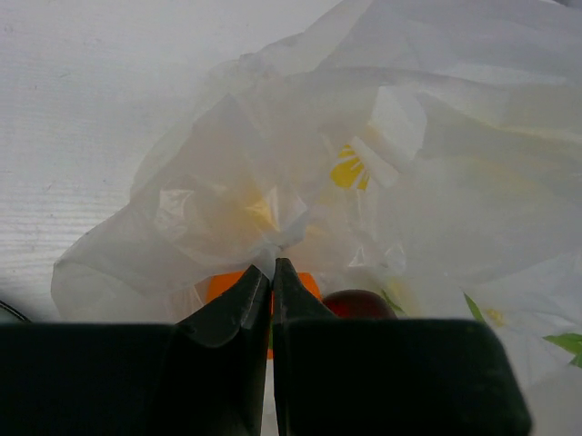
camera range to the surface at [153, 23]	29.3 cm
the surface at [226, 141] compared to the surface at [326, 43], nearer	The surface at [226, 141]
the surface at [255, 94] depth	32.9 cm
the surface at [326, 43] to the surface at [255, 94] straight line	10.7 cm
